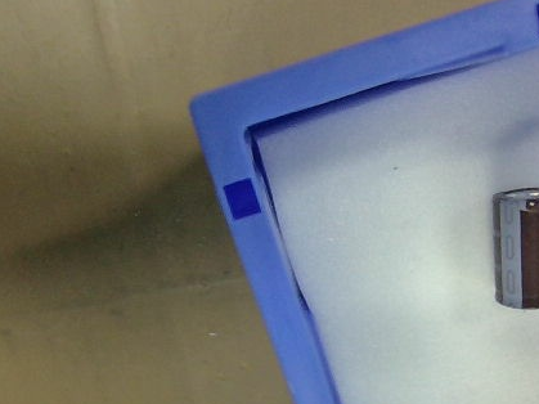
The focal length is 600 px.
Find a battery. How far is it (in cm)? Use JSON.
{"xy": [525, 212], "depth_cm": 26.1}
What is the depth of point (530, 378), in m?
0.311
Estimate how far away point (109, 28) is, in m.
0.270
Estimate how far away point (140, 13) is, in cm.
27.0
